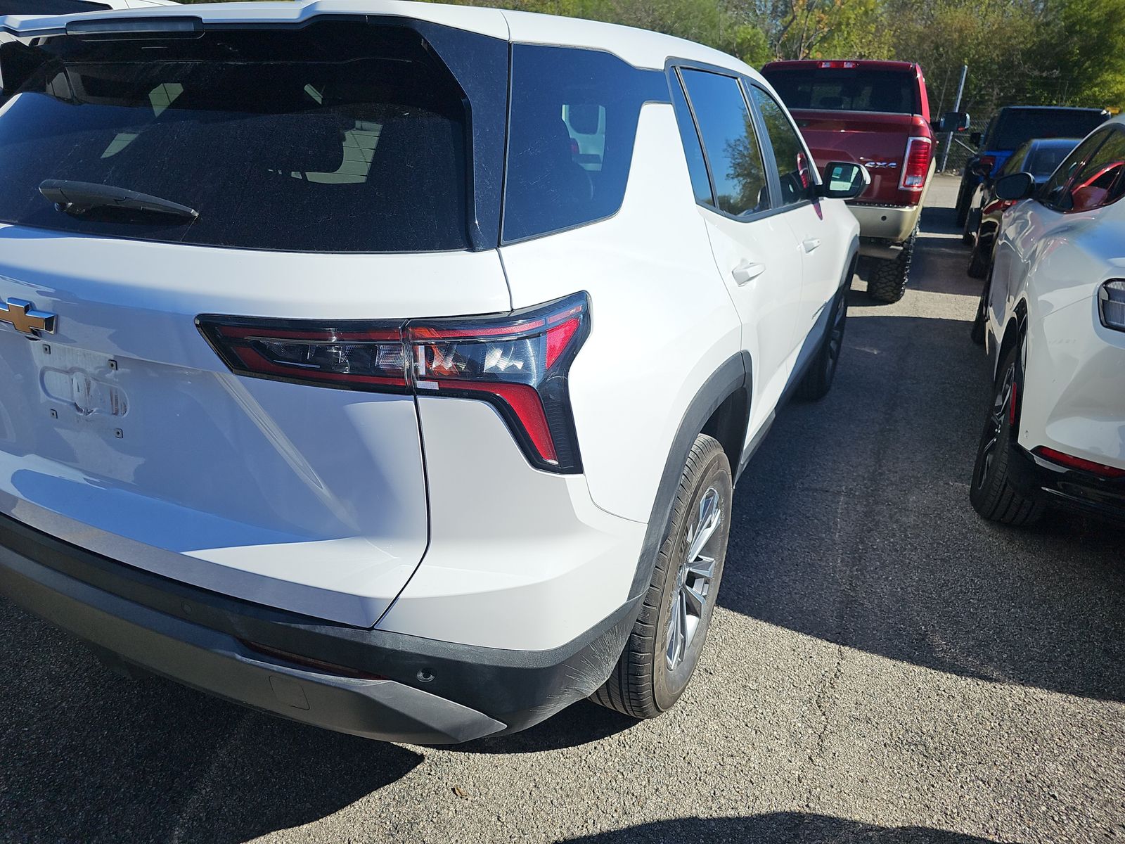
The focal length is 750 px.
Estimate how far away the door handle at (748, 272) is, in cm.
178.1
